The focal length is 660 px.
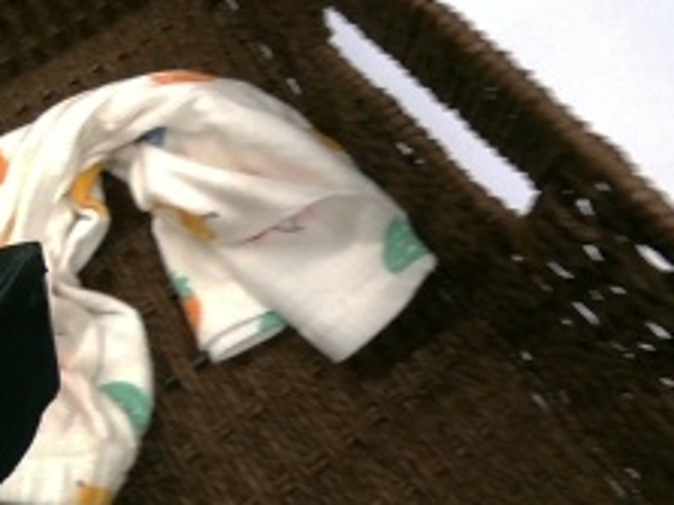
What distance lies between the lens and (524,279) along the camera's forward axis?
0.625 ft

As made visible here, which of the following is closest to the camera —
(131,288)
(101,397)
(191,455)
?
(101,397)

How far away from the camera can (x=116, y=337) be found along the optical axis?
8.59 inches

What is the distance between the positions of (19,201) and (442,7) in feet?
0.48

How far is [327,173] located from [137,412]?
0.314ft

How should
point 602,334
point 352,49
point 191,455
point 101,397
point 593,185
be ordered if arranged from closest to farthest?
point 593,185 → point 602,334 → point 101,397 → point 191,455 → point 352,49

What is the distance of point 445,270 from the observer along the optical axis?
23.3cm

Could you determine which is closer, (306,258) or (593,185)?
(593,185)

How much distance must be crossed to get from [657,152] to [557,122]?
0.515ft

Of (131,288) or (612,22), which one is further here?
(612,22)

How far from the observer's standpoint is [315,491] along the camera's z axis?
8.46 inches

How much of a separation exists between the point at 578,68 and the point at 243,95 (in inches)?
5.89

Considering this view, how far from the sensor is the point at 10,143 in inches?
8.60

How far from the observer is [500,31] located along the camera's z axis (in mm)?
286

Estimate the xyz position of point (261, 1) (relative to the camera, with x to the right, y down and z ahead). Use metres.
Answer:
(-0.026, -0.087, 0.226)

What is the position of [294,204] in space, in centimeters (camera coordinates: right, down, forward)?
(-1.3, -1.5, 20.8)

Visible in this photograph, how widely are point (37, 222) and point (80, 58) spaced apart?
9.5 cm

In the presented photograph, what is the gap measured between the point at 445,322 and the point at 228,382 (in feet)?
0.26

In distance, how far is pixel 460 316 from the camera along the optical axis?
23.9 centimetres

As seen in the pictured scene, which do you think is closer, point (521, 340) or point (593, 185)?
point (593, 185)

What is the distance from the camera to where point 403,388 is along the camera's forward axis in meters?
0.23

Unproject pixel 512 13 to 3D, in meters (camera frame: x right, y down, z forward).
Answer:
(0.077, -0.105, 0.289)

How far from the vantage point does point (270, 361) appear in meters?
0.23
